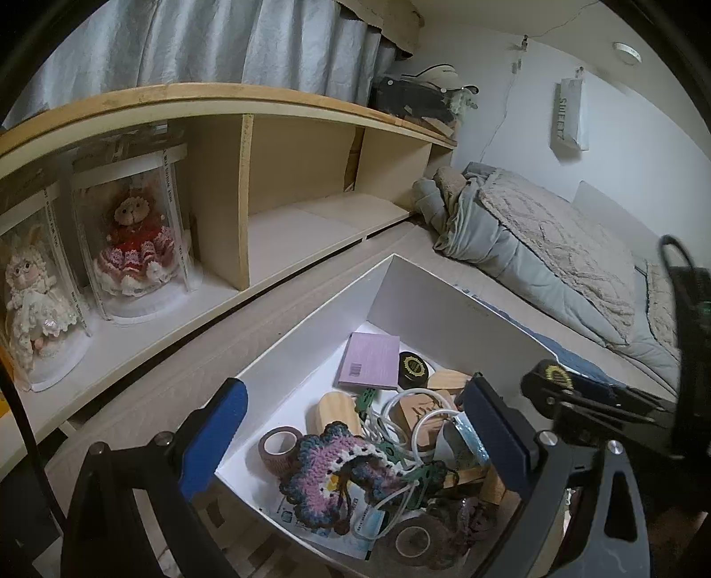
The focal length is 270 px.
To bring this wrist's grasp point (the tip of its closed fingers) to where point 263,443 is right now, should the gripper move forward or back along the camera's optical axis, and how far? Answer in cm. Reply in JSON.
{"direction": "forward", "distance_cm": 6.7}

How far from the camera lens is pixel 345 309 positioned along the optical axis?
0.278 m

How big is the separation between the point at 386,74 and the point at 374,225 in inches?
26.67

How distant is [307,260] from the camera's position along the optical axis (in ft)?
1.584

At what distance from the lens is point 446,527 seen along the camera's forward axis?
0.507ft

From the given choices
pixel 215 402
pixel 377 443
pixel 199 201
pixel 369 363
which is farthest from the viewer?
pixel 199 201

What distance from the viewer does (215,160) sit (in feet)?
0.919

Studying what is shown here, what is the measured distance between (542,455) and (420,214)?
3.065 ft

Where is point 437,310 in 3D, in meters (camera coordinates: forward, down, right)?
(0.336, 0.007, 0.108)

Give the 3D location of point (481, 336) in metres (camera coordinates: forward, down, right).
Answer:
(0.318, 0.039, 0.163)

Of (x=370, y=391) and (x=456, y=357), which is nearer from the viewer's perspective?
(x=370, y=391)

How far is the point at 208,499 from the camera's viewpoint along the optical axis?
165mm

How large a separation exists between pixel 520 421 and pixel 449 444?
20.2cm

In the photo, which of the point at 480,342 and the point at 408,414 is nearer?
the point at 408,414

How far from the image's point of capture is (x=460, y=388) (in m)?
0.321

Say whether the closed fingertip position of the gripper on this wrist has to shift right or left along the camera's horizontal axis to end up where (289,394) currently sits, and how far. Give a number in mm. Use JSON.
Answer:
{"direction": "left", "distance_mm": 64}

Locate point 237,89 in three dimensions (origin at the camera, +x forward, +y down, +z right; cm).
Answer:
(19.8, -22.3, -11.9)

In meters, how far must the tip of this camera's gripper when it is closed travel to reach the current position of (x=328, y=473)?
0.102

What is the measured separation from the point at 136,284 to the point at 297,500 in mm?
321

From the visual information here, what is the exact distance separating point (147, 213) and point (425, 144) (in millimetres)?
776

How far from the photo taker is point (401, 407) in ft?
0.904

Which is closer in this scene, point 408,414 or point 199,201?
point 408,414

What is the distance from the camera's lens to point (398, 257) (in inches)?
13.07

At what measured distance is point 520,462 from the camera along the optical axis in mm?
61

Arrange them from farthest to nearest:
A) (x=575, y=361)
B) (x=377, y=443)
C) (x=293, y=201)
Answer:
(x=293, y=201)
(x=575, y=361)
(x=377, y=443)

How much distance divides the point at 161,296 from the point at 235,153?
0.213 meters

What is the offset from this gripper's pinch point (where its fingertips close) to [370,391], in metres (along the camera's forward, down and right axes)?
(0.153, 0.057, 0.020)
